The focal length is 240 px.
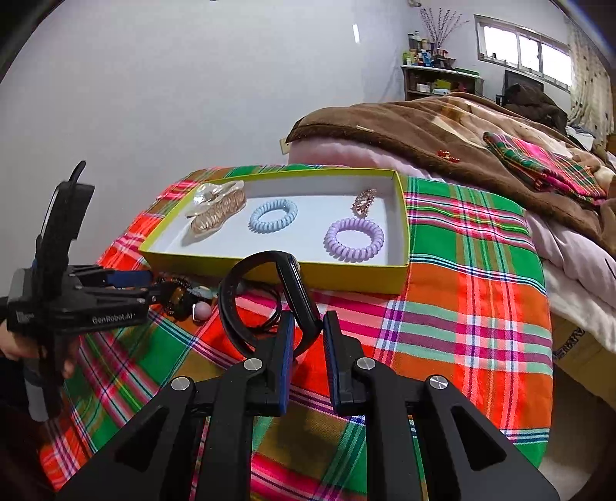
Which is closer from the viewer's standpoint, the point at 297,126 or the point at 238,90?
the point at 297,126

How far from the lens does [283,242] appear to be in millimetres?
235

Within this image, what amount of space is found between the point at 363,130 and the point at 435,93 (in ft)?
6.306

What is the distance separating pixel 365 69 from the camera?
127.6 cm

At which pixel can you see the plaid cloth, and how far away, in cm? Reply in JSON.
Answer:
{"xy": [481, 308], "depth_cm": 14.5}

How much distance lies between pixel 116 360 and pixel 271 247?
204mm

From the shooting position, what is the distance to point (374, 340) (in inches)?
5.90

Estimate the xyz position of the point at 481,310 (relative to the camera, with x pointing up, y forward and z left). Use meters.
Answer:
(-0.039, 0.144, -0.135)

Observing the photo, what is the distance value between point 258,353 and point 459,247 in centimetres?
20.2

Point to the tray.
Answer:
(269,265)

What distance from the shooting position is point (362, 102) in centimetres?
141.8

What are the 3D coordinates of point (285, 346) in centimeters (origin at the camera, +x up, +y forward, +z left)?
(-3.4, 8.7, 0.8)

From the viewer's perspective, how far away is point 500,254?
0.174 m

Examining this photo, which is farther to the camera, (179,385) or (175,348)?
(175,348)

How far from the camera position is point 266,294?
196mm

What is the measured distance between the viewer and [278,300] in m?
0.190

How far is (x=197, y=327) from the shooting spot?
181mm

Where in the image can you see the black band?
(266, 304)

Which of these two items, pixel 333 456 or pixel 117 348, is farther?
pixel 117 348

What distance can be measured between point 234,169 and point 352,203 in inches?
10.15
